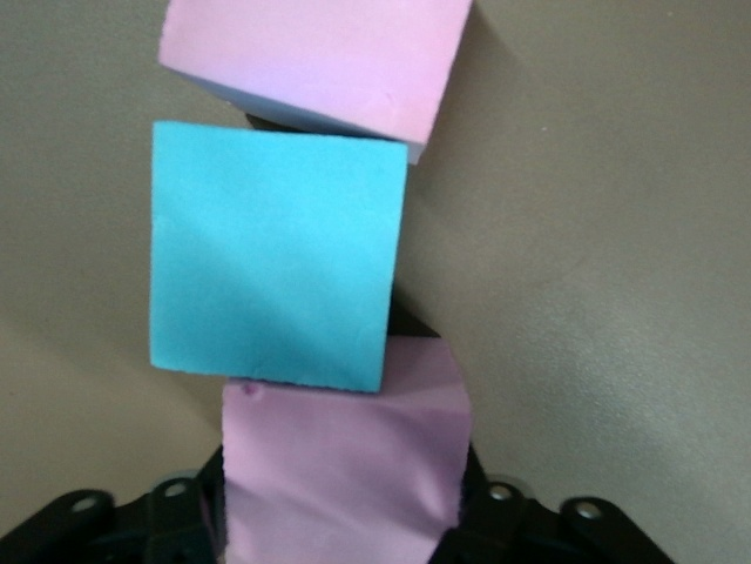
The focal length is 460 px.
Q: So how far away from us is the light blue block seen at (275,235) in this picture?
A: 11 centimetres
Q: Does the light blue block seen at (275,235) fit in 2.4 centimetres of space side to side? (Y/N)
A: N
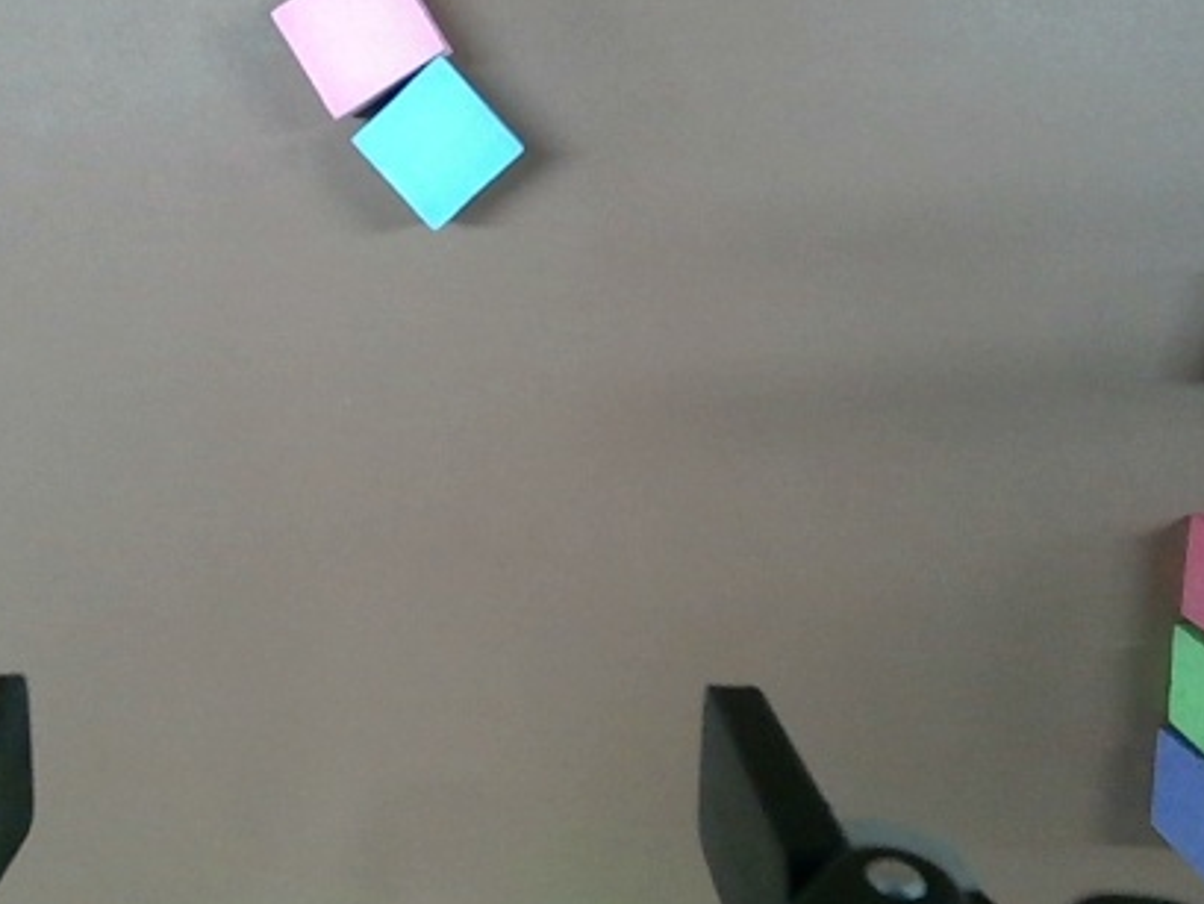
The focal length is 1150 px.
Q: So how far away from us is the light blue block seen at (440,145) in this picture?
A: 55 centimetres
